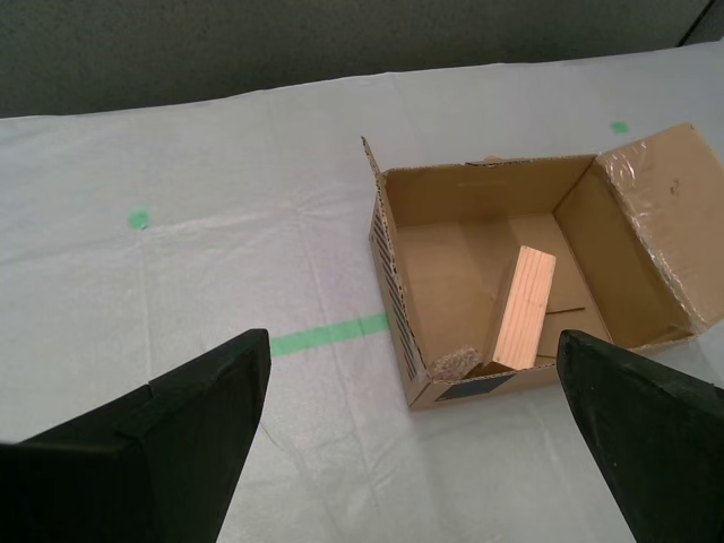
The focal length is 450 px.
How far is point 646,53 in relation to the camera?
74.3cm

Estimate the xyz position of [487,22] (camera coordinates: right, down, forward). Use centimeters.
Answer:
(21.9, -48.0, 84.5)

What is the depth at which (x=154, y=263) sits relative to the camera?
462 millimetres

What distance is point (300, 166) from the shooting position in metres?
0.55

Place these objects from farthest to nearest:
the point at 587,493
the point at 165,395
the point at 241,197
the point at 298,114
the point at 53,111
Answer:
the point at 53,111 > the point at 298,114 > the point at 241,197 > the point at 587,493 > the point at 165,395

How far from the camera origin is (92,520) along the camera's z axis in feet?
0.16

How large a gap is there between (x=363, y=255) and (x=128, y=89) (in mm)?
551

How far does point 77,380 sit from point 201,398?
411mm

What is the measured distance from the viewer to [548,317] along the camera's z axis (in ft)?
1.55

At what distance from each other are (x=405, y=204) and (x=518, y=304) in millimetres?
153

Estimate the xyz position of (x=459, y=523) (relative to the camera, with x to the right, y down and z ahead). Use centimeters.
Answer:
(7.5, 21.3, 37.7)

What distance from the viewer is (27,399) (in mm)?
386

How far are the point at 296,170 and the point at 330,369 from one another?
25.2 cm

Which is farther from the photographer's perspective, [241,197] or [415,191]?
[241,197]

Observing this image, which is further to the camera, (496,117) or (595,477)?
(496,117)

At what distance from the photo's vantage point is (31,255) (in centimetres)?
45.3

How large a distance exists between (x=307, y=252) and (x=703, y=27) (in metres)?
1.07

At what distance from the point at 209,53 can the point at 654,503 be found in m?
0.85

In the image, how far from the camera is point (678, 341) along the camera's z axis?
0.37 meters

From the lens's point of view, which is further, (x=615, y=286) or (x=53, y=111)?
(x=53, y=111)

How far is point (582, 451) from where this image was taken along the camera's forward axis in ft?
1.36

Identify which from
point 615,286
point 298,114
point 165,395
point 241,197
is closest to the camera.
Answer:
point 165,395

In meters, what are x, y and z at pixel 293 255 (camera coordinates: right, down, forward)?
(-0.085, -0.020, 0.485)
